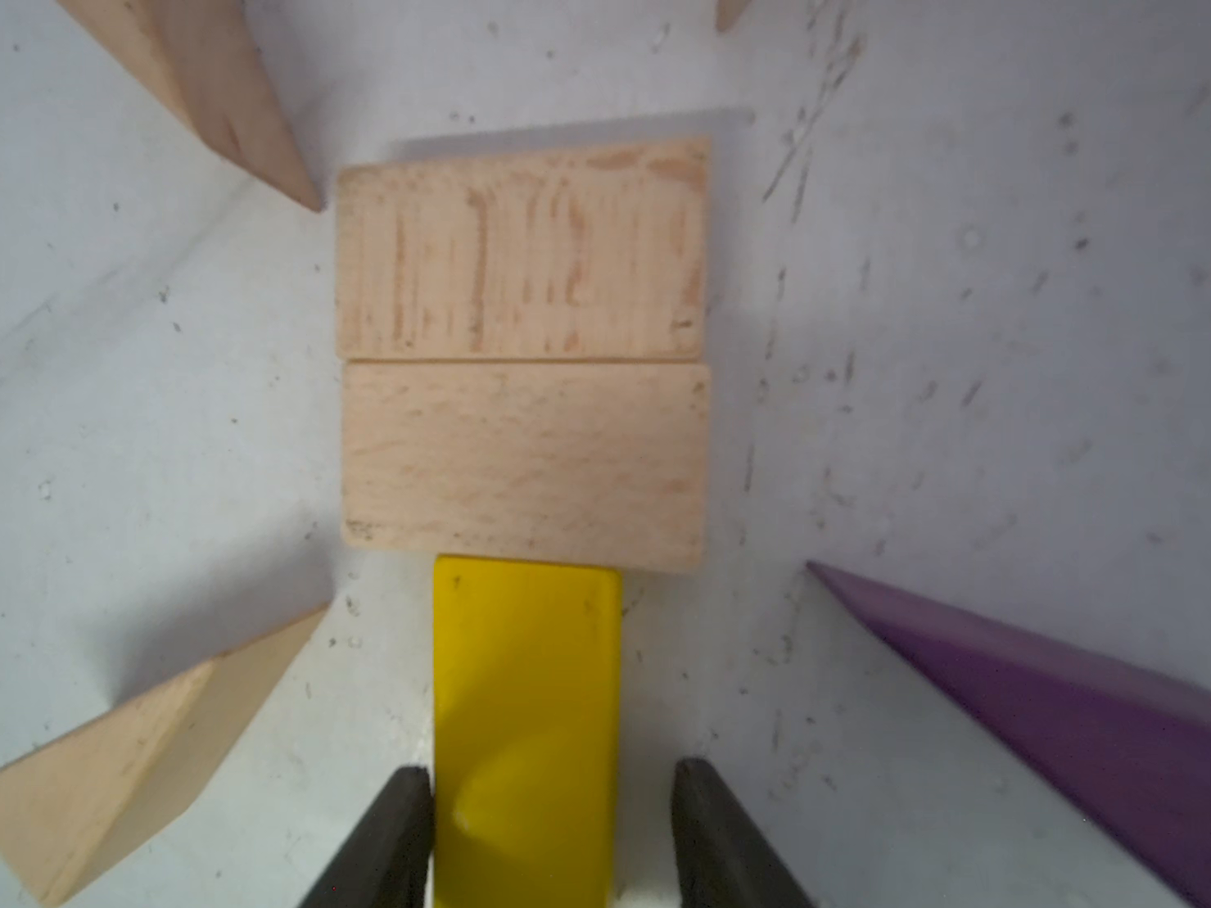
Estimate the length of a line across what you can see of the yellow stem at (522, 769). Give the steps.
Actual span ≈ 3.1 cm
Opposite edges: (431, 769), (616, 771)
Span in the image = √((616 - 431)² + (771 - 769)²) = 185 px
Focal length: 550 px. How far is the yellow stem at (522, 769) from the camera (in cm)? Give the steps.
Distance from the camera = focal length · actual span / span in the image = 550 · 3.1 / 185 = 9.2 cm
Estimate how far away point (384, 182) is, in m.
0.091
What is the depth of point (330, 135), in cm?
10.7
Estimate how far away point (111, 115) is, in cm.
12.0
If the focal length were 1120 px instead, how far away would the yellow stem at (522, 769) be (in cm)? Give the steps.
Distance from the camera = focal length · actual span / span in the image = 1120 · 3.1 / 185 = 18.8 cm
